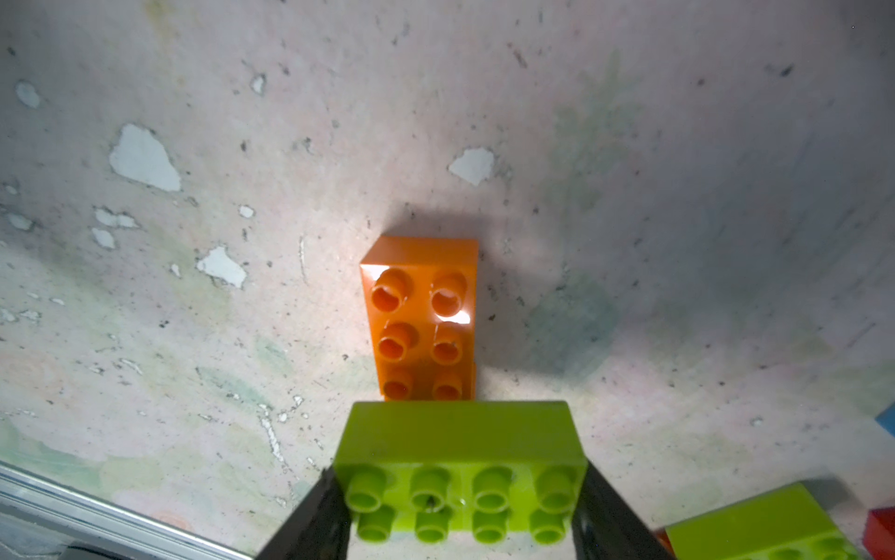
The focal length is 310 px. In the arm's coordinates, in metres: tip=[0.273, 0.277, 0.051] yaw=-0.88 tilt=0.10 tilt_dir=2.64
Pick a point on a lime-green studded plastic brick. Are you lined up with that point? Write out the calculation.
Lime-green studded plastic brick: pixel (461, 437)
Where the gripper would land: (453, 469)
Error right in the picture: about 0.003 m
Error up in the picture: about 0.025 m
Picture right, in the arm's axes = (cos(yaw), sin(yaw)) = (cos(-0.88), sin(-0.88)) = (0.637, -0.771)
Picture up, in the arm's axes = (-sin(yaw), cos(yaw)) = (0.771, 0.637)
Move = error right * picture right + error up * picture up = 0.003 * (0.637, -0.771) + 0.025 * (0.771, 0.637) = (0.021, 0.014) m
New position = tip + move = (0.273, 0.277) + (0.021, 0.014) = (0.294, 0.291) m
Length of the move = sqrt(0.021^2 + 0.014^2) = 0.025 m
Lined up (within 0.02 m)? 0.025 >= 0.02, so no
